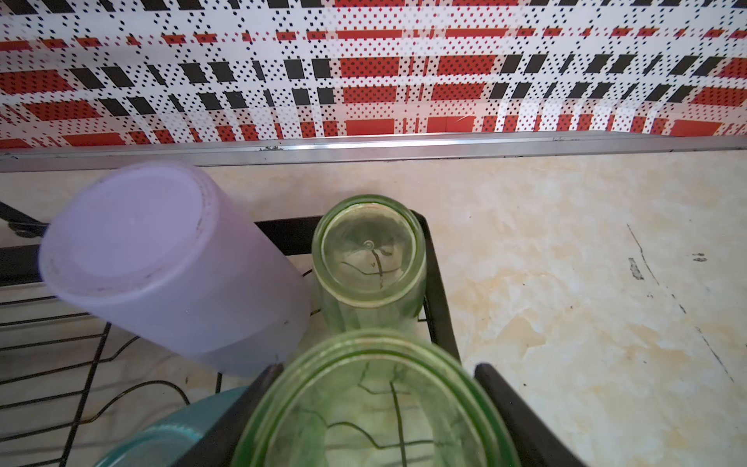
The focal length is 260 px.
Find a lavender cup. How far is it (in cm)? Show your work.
Position in the image: (162, 258)
Edge pixels: (147, 339), (220, 188)
Size in pixels = √((220 - 147)² + (339 - 188)²) = 168 px
Physical size ≈ 6.6 cm
Depth = focal length · physical size / size in pixels = 260 · 6.6 / 168 = 10.2 cm
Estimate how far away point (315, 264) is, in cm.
14.0
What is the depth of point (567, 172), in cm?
32.5
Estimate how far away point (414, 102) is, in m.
0.351
